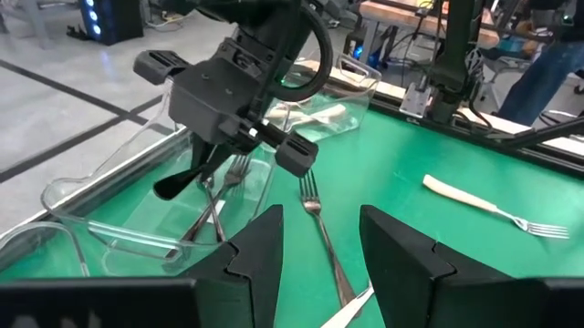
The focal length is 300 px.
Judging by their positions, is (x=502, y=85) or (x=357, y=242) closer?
(x=357, y=242)

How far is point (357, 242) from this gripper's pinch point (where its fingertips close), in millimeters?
274

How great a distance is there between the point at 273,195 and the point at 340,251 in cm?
11.9

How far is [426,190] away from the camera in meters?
0.460

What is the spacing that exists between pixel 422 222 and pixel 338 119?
0.829 feet

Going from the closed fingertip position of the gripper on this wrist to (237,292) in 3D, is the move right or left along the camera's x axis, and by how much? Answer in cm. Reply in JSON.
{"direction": "left", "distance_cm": 2.0}

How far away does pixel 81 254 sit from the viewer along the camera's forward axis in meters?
0.301

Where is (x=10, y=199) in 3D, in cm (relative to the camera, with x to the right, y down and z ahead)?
(-127.7, 14.9, 131.2)

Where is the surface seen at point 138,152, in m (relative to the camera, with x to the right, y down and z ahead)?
(-0.216, -0.020, 0.406)

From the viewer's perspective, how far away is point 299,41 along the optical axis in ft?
0.755

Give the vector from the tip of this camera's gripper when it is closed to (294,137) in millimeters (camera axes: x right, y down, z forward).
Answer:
(-11, -44, 138)

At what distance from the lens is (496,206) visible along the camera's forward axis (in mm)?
453

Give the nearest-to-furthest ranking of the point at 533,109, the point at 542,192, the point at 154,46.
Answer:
the point at 542,192 < the point at 533,109 < the point at 154,46

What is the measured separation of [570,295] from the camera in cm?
3.5

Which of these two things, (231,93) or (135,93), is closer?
(231,93)

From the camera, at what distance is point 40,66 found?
2253mm

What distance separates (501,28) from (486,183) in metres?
1.656

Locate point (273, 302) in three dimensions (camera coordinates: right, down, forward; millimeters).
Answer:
(-6, 39, 84)

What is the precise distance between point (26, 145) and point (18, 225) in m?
1.751

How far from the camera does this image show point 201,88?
8.45 inches

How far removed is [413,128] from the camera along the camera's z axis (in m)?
0.601

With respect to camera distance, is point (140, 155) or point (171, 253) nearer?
point (171, 253)

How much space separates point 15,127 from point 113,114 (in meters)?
0.503

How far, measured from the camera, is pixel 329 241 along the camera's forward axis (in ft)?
1.170

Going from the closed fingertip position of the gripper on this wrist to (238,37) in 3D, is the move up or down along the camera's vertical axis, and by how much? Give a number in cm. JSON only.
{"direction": "up", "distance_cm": 12.2}

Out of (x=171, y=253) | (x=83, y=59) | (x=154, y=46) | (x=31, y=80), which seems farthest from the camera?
(x=154, y=46)

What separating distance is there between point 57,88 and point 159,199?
91.95 inches
